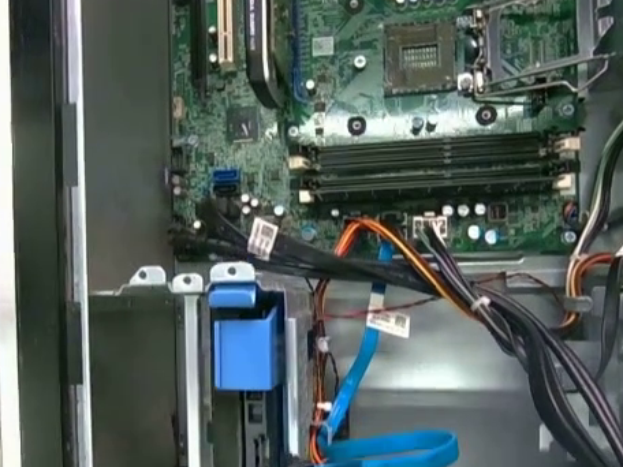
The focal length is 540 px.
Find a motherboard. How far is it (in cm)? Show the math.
Location: (332, 101)
Edges: (172, 111), (581, 111)
Span in the image = 581 - 172 = 409 px
Real span ≈ 24.7 cm
Distance from the camera = focal length · real span / span in the image = 540 · 24.7 / 409 = 32.6 cm
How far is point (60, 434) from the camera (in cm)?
20.5
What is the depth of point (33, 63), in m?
0.205
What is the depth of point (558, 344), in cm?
24.8
